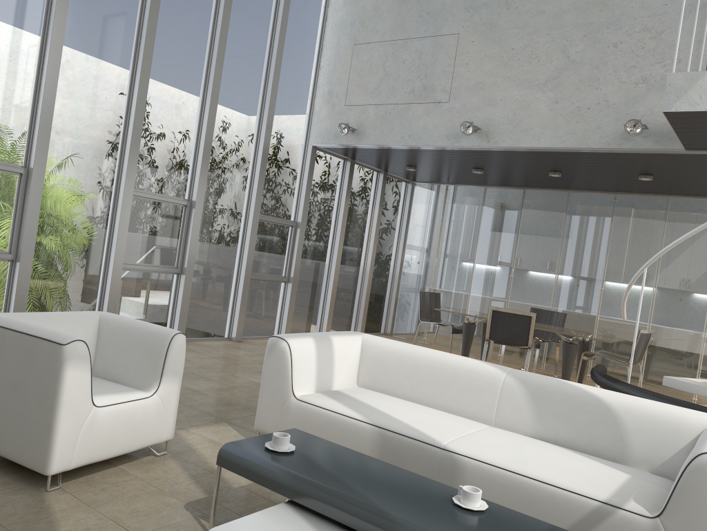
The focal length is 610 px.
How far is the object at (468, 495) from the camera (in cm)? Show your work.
Edge pixels: (457, 494), (482, 494)
Physical size ≈ 9.2 cm
Size in the image = 482 - 457 = 25 px
Distance from the camera = focal length · physical size / size in the image = 610 · 9.2 / 25 = 224.5 cm
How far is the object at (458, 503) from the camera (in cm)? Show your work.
Edge pixels: (451, 499), (488, 507)
Physical size ≈ 14.2 cm
Size in the image = √((488 - 451)² + (507 - 499)²) = 38 px
Distance from the camera = focal length · physical size / size in the image = 610 · 14.2 / 38 = 227.9 cm
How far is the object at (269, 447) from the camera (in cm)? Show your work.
Edge pixels: (264, 446), (295, 448)
Physical size ≈ 13.4 cm
Size in the image = √((295 - 264)² + (448 - 446)²) = 31 px
Distance from the camera = focal length · physical size / size in the image = 610 · 13.4 / 31 = 263.7 cm
